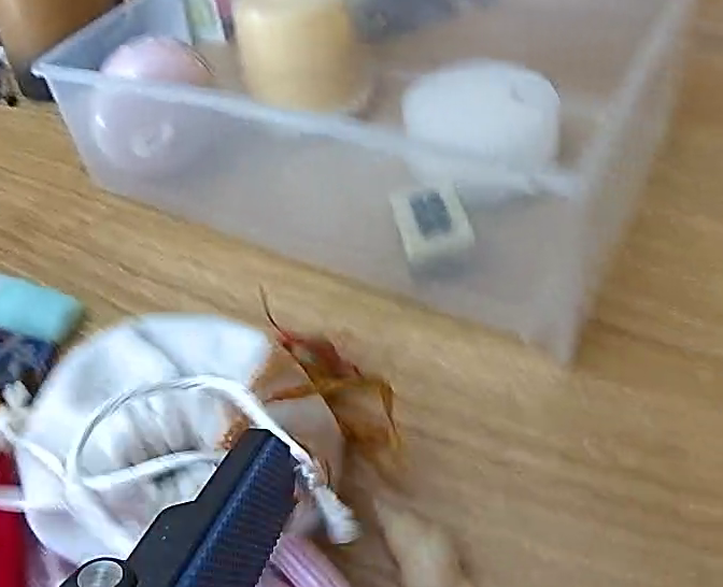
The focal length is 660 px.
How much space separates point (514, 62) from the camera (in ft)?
1.031

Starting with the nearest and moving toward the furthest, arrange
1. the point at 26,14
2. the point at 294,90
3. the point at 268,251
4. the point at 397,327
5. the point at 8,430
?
the point at 8,430
the point at 397,327
the point at 268,251
the point at 294,90
the point at 26,14

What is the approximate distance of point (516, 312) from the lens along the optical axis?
20.7 centimetres

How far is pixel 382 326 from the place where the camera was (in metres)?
0.234

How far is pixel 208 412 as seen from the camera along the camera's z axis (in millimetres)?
145

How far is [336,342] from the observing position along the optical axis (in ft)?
0.764

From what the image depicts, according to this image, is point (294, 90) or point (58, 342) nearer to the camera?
point (58, 342)

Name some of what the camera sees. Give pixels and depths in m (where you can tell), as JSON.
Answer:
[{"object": "clear plastic bin", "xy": [557, 266]}, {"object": "white drawstring pouch", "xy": [170, 427], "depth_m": 0.143}]

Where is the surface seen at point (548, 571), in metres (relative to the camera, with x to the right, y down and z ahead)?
(0.048, 0.077, 0.165)

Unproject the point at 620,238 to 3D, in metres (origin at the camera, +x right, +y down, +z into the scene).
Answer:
(0.100, -0.022, 0.244)

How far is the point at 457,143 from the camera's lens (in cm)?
24.7

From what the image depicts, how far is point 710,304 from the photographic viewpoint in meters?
0.215

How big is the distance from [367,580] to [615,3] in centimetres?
25.2

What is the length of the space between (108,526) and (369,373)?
0.110 meters

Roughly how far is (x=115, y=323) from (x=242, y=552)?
0.616ft

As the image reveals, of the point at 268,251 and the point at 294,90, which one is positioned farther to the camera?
the point at 294,90

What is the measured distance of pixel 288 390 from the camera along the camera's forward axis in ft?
0.527

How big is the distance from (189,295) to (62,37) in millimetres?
233
